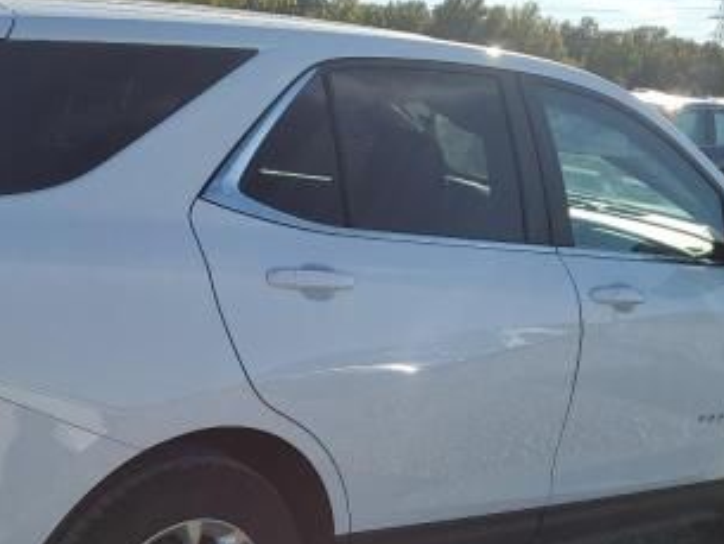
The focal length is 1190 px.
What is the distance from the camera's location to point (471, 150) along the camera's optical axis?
346 cm

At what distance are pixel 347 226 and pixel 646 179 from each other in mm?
1461

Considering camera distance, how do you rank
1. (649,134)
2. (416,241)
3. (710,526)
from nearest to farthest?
1. (416,241)
2. (649,134)
3. (710,526)

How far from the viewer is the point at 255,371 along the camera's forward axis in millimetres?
2704

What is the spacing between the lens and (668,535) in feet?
16.2

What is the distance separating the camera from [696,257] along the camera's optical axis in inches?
160

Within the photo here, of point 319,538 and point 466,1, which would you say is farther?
point 466,1

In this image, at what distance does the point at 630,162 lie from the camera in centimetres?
405

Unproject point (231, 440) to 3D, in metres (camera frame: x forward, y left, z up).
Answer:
(2.78, 0.31, -0.40)

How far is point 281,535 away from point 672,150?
6.65 feet

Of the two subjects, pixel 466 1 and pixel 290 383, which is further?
pixel 466 1

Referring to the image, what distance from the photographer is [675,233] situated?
4.09 m

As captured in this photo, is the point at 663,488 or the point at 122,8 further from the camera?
the point at 663,488

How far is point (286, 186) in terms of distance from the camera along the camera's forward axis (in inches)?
114

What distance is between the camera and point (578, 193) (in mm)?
3749

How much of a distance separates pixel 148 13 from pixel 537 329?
1.35 meters

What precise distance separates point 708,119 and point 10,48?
40.1ft

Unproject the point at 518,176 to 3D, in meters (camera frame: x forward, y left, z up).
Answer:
(3.54, -0.44, 0.27)

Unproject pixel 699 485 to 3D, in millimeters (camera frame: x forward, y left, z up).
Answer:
(4244, -1155, -742)

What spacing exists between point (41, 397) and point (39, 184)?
0.45 m

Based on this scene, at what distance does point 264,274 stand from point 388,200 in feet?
1.74

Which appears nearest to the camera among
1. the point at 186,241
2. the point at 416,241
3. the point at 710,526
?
the point at 186,241

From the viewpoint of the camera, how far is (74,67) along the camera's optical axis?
262 cm
